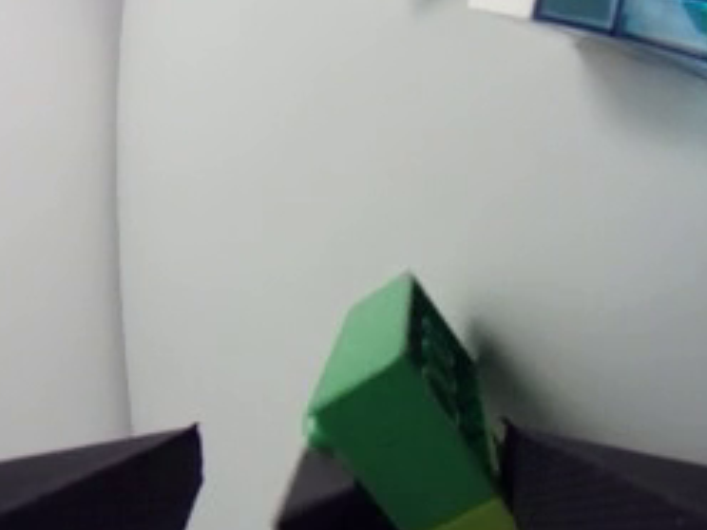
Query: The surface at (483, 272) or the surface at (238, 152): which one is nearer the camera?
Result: the surface at (483, 272)
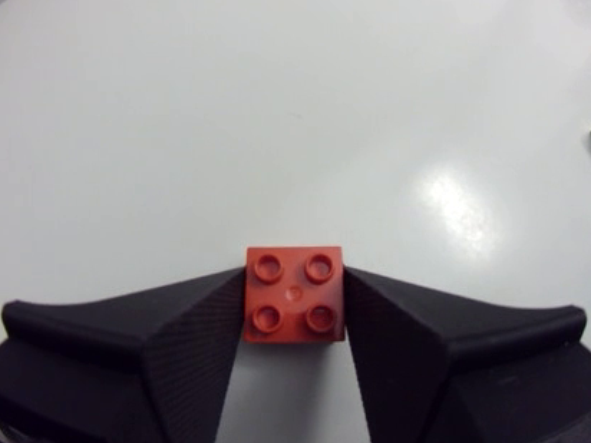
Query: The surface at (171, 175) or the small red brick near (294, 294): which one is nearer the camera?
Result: the small red brick near (294, 294)
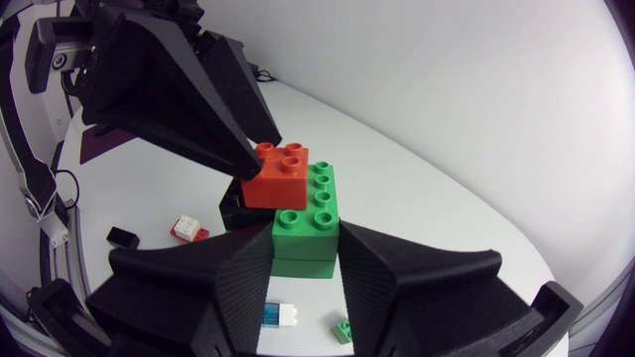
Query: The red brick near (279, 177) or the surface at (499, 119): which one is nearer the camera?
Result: the red brick near (279, 177)
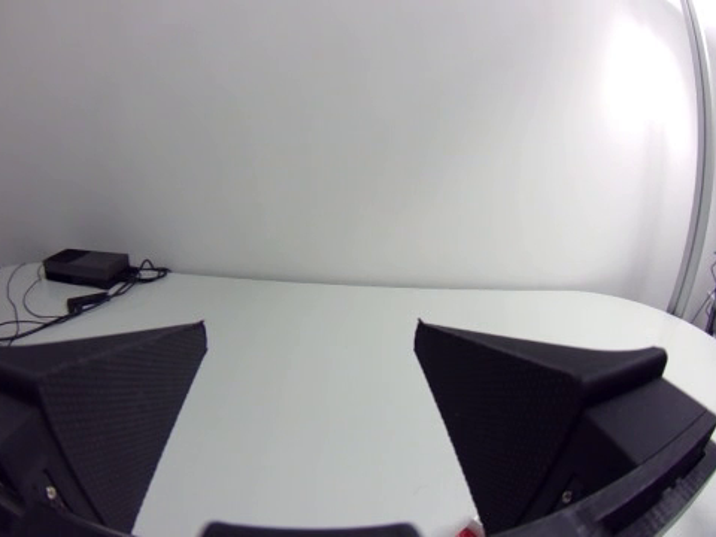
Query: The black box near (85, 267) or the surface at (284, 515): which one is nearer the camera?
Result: the surface at (284, 515)
